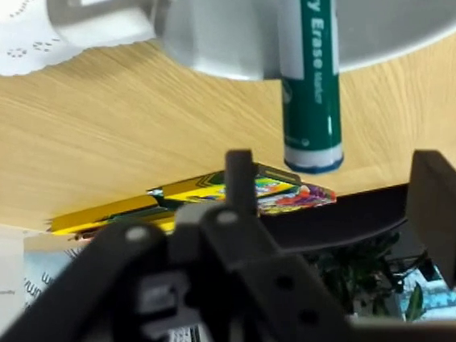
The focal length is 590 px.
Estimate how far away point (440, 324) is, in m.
0.096
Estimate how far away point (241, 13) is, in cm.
17.6
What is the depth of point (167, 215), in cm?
84.1
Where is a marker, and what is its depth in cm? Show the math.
Location: (313, 154)
Edge pixels: (279, 45), (337, 42)
Span in pixels = √((337 − 279)² + (45 − 42)²) = 58 px
Real span ≈ 1.7 cm
Depth = focal length × real span / span in pixels = 590 × 1.7 / 58 = 17.3 cm
